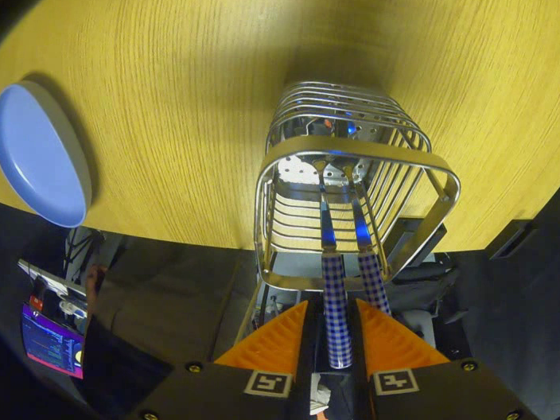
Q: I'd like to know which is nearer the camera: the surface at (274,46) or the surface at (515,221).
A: The surface at (274,46)
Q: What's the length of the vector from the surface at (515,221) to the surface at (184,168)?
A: 383 mm
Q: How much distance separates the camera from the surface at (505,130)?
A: 151 mm
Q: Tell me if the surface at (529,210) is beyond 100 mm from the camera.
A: Yep
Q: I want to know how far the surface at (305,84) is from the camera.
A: 150 mm
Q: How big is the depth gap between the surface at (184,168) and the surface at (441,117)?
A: 64 mm
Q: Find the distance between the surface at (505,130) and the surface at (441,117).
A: 70 mm
